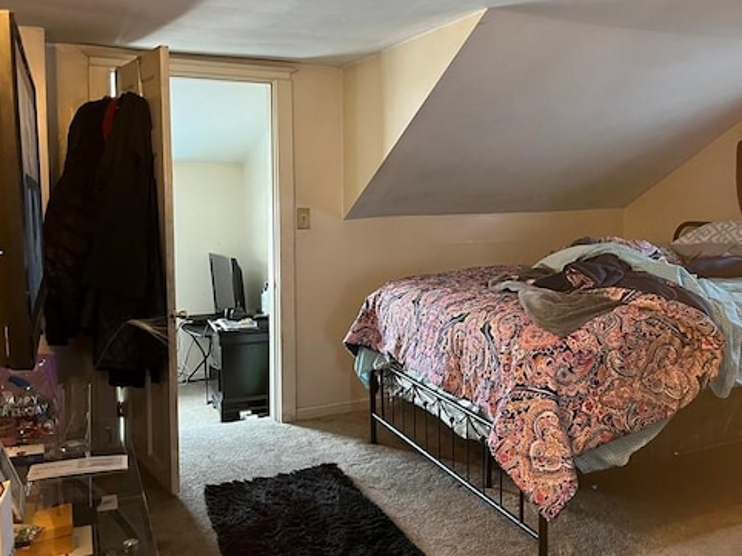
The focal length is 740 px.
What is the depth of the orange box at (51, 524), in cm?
174.9
